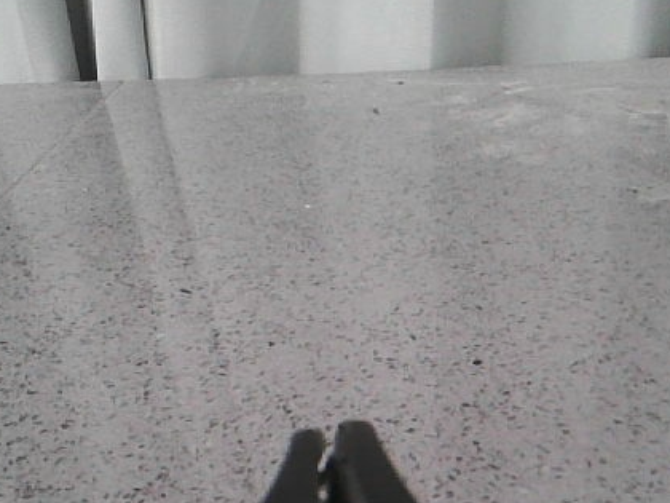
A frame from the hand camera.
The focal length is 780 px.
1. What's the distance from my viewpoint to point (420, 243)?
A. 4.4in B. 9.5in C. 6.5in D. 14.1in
D. 14.1in
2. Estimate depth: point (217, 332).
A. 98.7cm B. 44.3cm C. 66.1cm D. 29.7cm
D. 29.7cm
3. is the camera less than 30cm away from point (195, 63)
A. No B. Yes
A. No
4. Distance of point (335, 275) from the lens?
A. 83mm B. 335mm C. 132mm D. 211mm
B. 335mm
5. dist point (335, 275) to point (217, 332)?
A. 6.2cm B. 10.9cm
A. 6.2cm
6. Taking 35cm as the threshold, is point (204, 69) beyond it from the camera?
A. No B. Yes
B. Yes
